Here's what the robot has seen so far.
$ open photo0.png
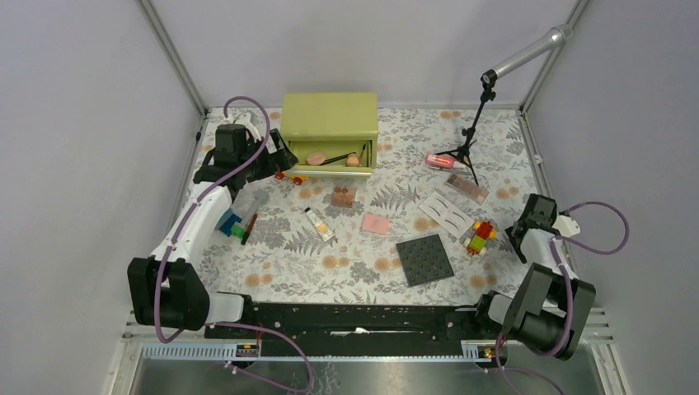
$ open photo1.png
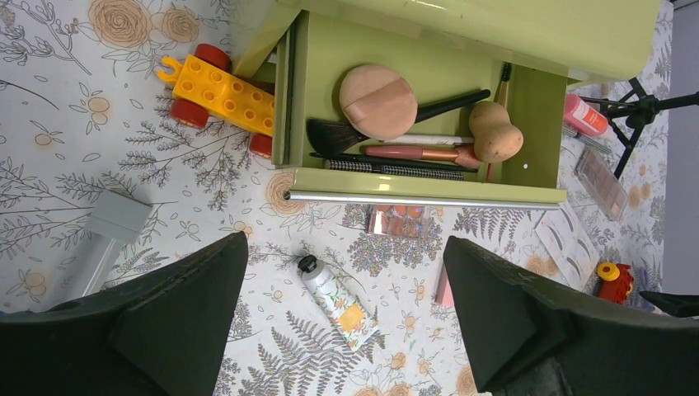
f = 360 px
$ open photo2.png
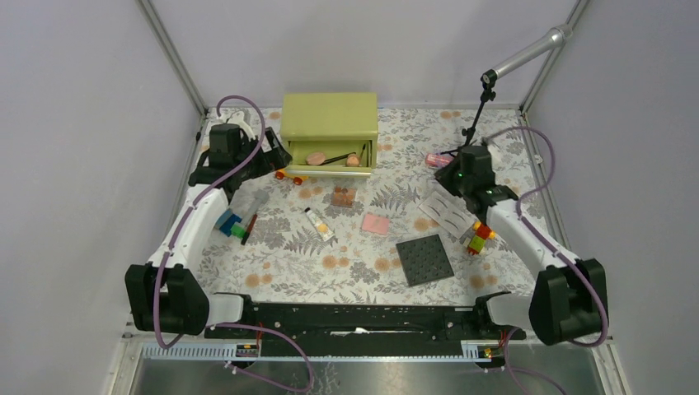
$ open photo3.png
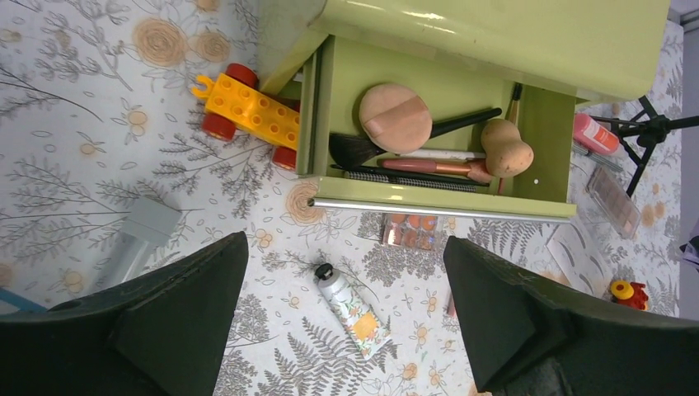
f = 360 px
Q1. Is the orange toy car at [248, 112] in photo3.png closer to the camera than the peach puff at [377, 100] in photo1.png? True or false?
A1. False

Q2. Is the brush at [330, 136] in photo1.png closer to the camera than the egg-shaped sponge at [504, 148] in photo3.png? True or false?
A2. True

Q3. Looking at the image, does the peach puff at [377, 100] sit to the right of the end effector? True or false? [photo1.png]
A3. True

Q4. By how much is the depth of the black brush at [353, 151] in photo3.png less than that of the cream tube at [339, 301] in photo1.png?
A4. 7.1 cm

